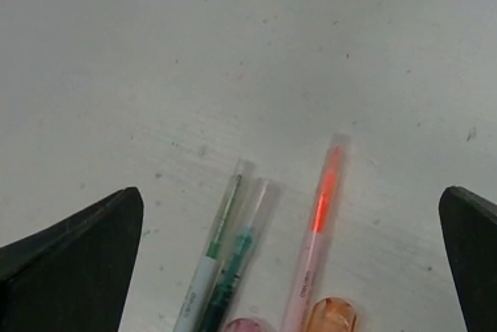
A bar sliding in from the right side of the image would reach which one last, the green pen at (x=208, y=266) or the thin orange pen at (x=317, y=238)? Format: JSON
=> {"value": "the green pen"}
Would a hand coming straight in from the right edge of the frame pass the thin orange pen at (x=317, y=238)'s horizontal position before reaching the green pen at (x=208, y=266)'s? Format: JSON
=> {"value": "yes"}
